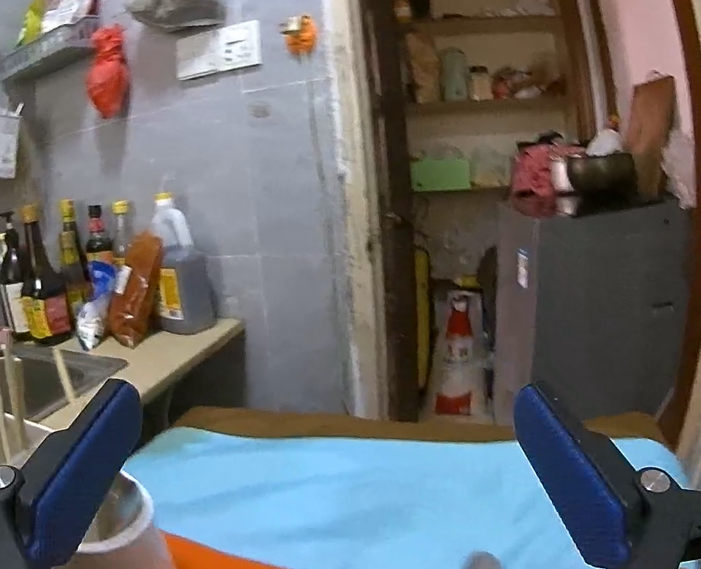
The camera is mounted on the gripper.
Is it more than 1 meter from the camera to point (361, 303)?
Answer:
no
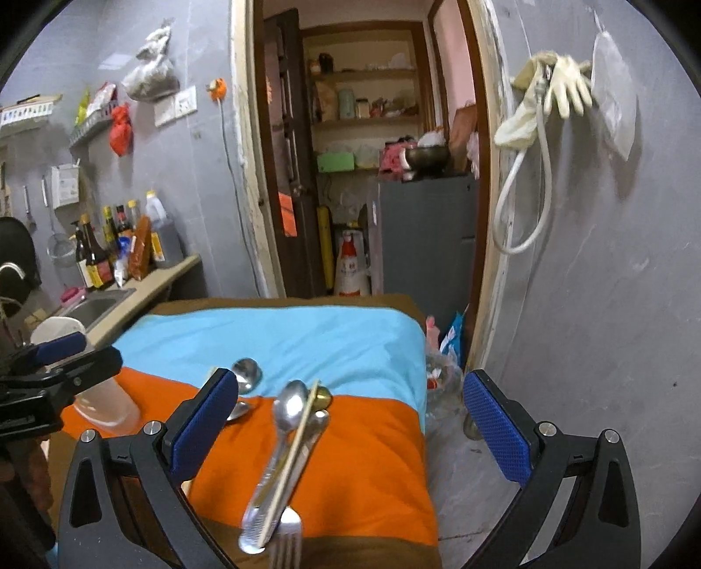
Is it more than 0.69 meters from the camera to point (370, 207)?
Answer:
yes
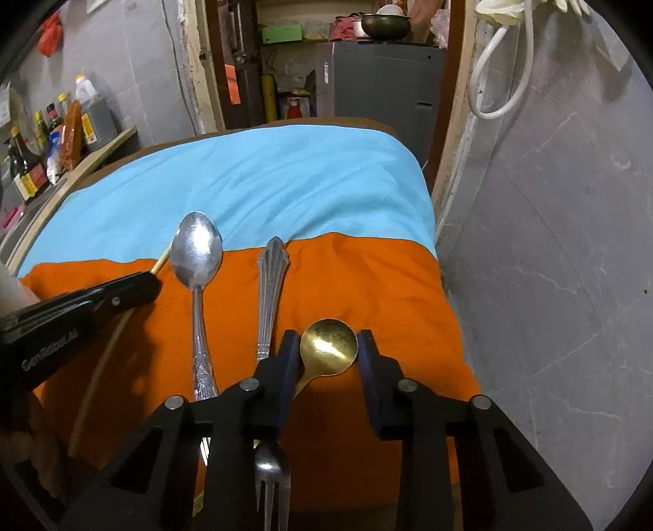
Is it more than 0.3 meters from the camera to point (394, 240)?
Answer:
no
